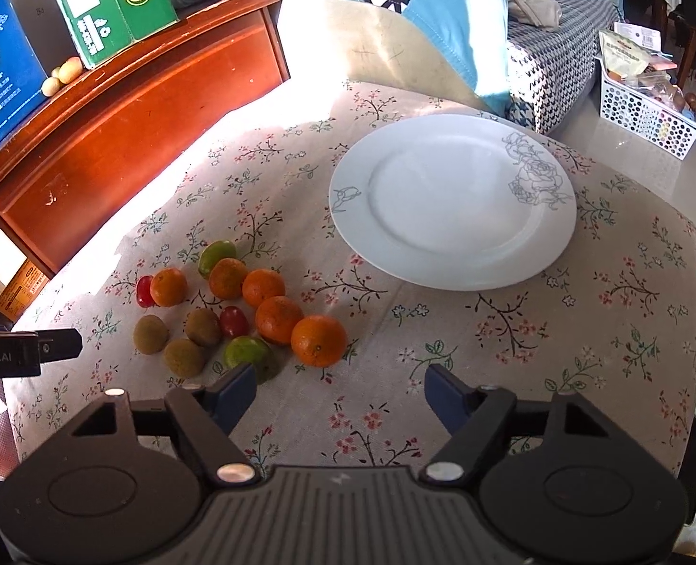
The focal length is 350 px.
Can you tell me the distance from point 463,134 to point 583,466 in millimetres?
320

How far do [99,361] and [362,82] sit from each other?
434mm

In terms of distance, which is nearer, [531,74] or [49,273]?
[49,273]

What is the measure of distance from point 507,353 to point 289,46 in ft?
1.65

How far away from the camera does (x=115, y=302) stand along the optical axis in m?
0.28

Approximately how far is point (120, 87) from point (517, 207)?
43.2 cm

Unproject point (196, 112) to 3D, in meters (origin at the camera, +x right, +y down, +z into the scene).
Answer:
(-0.199, -0.226, 0.401)

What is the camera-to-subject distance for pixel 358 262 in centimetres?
25.9

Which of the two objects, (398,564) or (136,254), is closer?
(398,564)

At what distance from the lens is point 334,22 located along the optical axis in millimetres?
364

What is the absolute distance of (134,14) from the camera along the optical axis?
0.806 ft

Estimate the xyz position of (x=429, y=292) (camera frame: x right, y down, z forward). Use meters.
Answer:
(0.055, 0.007, 0.235)

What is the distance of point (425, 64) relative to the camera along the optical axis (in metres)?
0.34

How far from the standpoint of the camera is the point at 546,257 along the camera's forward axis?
21.7 cm

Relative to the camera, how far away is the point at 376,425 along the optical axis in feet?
0.62

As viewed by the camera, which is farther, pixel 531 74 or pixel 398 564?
pixel 531 74

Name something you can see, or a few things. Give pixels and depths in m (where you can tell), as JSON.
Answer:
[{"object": "blue cushion", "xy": [439, 17], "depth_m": 0.277}, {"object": "floral tablecloth", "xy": [558, 327], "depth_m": 0.203}, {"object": "empty white plate", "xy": [454, 203], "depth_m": 0.271}, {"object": "green box", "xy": [105, 8]}, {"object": "white perforated basket", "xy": [650, 113]}, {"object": "dark wooden cabinet", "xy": [121, 123], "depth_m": 0.327}]

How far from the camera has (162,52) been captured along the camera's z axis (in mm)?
305
